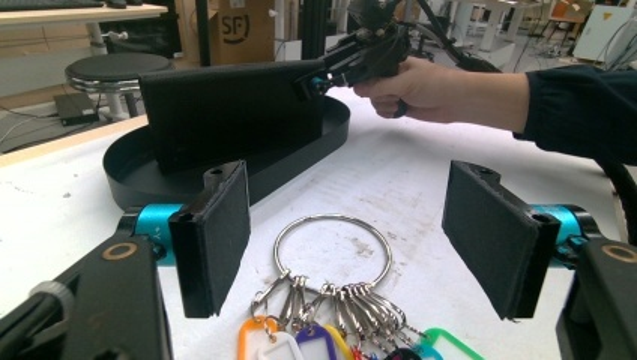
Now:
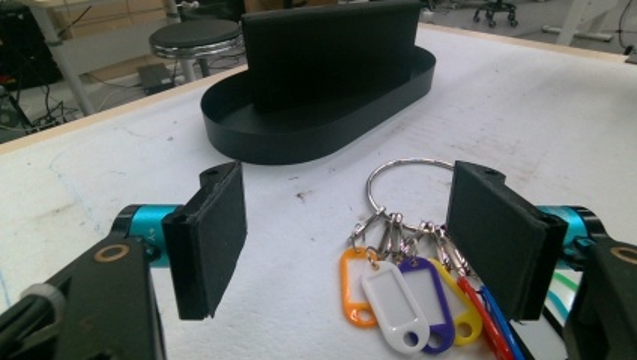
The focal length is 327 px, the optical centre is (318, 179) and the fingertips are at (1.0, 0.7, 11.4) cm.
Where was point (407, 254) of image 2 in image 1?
[307, 321]
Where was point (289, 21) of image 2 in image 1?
[191, 81]
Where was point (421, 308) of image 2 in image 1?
out of view
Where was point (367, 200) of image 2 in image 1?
[275, 261]
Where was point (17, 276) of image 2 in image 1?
out of view
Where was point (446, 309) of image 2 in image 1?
out of view
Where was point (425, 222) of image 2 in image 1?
[328, 284]
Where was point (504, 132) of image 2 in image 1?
[408, 185]
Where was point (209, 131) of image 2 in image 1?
[112, 188]
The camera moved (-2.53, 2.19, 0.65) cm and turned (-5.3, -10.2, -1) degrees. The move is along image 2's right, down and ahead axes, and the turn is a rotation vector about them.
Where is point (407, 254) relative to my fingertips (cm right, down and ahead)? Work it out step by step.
Match in image 1: (307, 321)
Lens distortion: small
With the camera's turn undone = (307, 321) rotated by (5.3, 10.2, 1) degrees = (363, 288)
Shift in x = 363 - 407 = -44 px
Pixels from centre = 363 - 318 = 45 px
Depth = (focal length × move right - pixels from centre × move ahead) / shift = (327 × (-2.53) - 45 × 0.65) / (-44) = (-827.31 - 29.25) / (-44) = -856.56 / (-44) = 19.5 cm
Right of the camera = (x - centre x) × depth / focal length = (407 - 318) × 19.5 / 327 = 5.3 cm
Down from the camera = (y - centre y) × depth / focal length = (254 - 179) × 19.5 / 327 = 4.5 cm
From the fingertips = (right, down, depth) - fingertips = (5.3, 4.5, 19.5) - (1.0, 0.7, 11.4) = (4.3, 3.8, 8.1) cm
Is that point where the fingertips would close? no
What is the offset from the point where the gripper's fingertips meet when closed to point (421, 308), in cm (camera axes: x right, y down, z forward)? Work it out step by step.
Match in image 1: out of view, so can't triangulate
Depth by eye ≈ 16.3 cm
Right of the camera = (x - centre x) × depth / focal length = (421 - 318) × 16.3 / 327 = 5.1 cm
Down from the camera = (y - centre y) × depth / focal length = (308 - 179) × 16.3 / 327 = 6.4 cm
From the fingertips = (right, down, depth) - fingertips = (5.1, 6.4, 16.3) - (1.0, 0.7, 11.4) = (4.1, 5.7, 4.9) cm
Is that point where the fingertips would close? no
